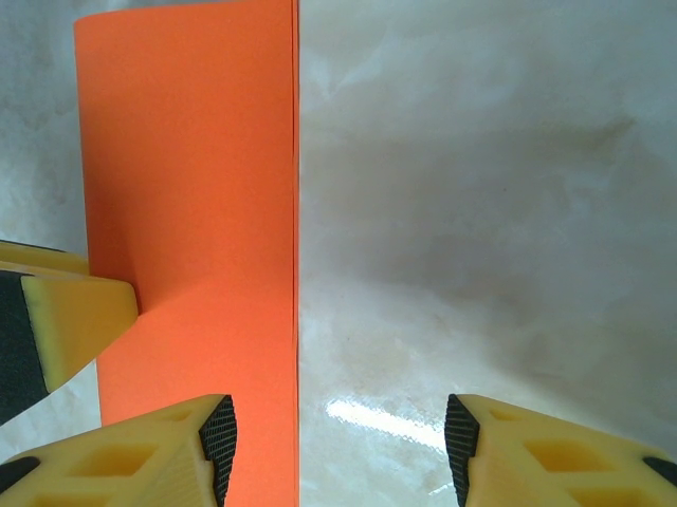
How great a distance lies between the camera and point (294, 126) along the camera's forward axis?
0.13 m

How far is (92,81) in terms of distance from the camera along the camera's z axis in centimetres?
16.2

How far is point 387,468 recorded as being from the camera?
5.00 inches

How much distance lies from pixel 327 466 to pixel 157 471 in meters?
0.09

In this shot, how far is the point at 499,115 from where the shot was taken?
0.326 ft

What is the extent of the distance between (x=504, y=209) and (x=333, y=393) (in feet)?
0.25

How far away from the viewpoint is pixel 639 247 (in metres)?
0.09

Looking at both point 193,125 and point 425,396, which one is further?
point 193,125

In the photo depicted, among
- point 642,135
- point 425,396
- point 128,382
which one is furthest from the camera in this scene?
point 128,382

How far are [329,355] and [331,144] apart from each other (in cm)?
6.6

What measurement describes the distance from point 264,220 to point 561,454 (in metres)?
0.10

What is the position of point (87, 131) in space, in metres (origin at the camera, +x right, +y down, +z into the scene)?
(-0.101, -0.051, 0.166)

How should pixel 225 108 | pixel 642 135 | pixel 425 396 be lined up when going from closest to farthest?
pixel 642 135 → pixel 425 396 → pixel 225 108

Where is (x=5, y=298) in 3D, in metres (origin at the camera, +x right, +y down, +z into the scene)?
(-0.091, 0.011, 0.112)

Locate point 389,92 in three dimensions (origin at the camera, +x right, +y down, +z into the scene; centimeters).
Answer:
(1.4, -4.5, 11.3)

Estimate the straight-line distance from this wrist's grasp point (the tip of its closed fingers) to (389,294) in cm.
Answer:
3.9

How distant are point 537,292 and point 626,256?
20 millimetres

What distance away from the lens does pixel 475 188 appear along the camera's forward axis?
104mm

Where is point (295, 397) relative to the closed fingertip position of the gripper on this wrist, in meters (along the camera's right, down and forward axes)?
(-0.015, 0.013, 0.050)

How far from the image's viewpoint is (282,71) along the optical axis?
0.13 meters

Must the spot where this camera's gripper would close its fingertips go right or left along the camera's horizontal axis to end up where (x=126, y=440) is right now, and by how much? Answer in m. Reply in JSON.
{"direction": "left", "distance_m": 0.037}

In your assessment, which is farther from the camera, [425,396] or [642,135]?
[425,396]

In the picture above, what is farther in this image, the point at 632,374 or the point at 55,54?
the point at 55,54

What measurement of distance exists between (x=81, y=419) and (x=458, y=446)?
0.23 meters

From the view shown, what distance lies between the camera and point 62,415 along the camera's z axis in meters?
0.24

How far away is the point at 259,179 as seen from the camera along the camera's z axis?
0.14 meters

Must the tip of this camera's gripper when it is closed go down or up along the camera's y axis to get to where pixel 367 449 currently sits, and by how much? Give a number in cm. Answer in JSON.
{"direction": "down", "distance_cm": 2.5}
